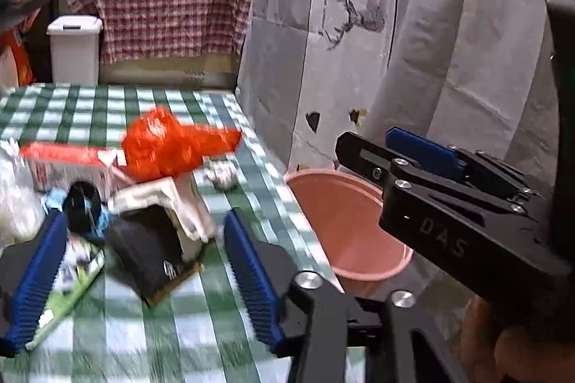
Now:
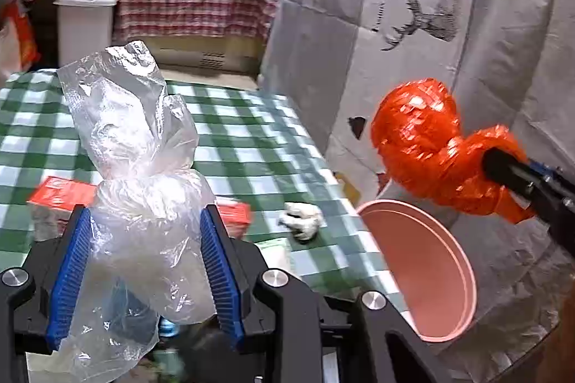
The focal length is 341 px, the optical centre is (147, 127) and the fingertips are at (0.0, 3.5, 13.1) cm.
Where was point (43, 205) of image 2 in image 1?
[26, 156]
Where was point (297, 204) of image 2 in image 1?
[219, 164]
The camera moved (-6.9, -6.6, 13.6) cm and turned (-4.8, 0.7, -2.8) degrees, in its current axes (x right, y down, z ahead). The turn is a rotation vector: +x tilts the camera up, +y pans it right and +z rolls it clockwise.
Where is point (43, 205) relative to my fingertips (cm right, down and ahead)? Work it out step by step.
In image 1: (26, 156)
Lens distortion: small
Corrected for the turn = (26, 156) rotated by (4.8, -0.7, 2.8) degrees = (21, 121)
Parallax in y = 121 - 205 = -84 px
Pixels from centre = 121 - 127 = -6 px
Depth = (focal length * move down - pixels from centre * move ahead) / parallax = (341 * (-6.6) - (-6) * 13.6) / (-84) = (-2250.6 - (-81.6)) / (-84) = -2169 / (-84) = 25.8 cm
Right of the camera: about -8.3 cm
Down from the camera: about 6.2 cm
From the fingertips = (right, down, depth) - fingertips = (-8.3, 6.2, 25.8) - (0.0, 3.5, 13.1) = (-8.3, 2.7, 12.7) cm
Between the fingers? no
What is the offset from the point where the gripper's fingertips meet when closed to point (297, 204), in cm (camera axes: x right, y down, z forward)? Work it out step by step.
In image 1: (219, 164)
Lens distortion: too large to triangulate
Estimated depth: about 33.2 cm
Right of the camera: about 16.0 cm
Down from the camera: about 8.1 cm
From the fingertips = (right, down, depth) - fingertips = (16.0, 8.1, 33.2) - (0.0, 3.5, 13.1) = (16.0, 4.6, 20.1) cm
Between the fingers? no
